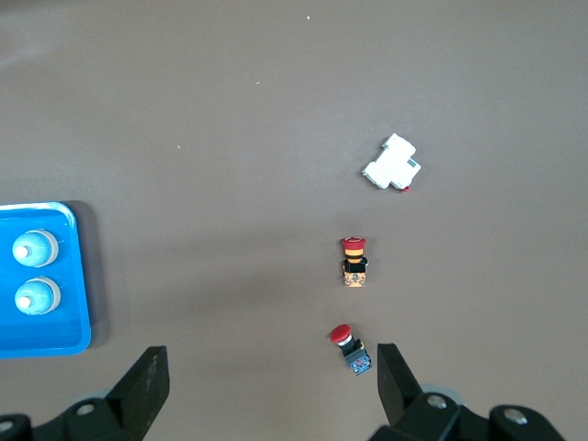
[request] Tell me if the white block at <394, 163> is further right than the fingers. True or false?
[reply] true
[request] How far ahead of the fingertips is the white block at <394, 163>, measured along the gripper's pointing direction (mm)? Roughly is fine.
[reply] 388 mm
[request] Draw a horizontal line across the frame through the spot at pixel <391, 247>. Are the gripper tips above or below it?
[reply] below
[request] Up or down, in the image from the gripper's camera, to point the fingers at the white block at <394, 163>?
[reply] up
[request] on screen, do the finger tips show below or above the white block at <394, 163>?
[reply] below
